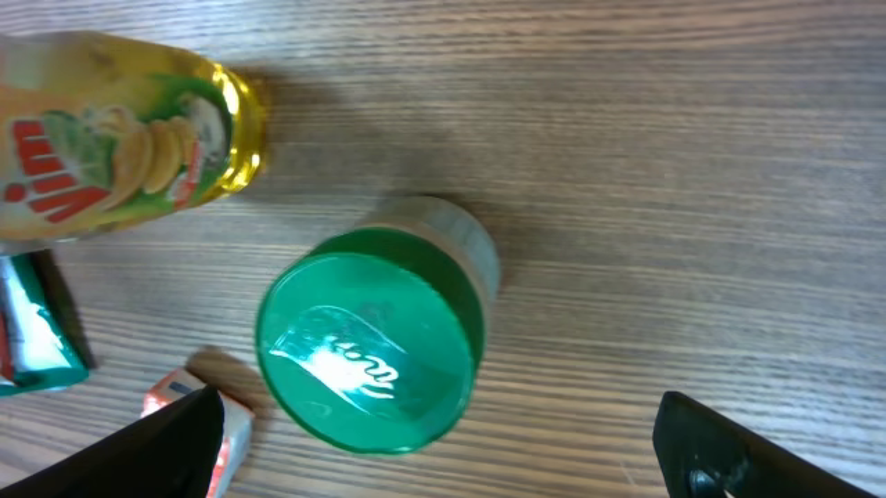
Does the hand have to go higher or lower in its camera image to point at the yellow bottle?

up

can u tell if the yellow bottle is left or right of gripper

left

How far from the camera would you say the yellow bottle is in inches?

5.4

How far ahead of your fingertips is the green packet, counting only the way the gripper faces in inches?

5.5

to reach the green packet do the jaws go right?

no

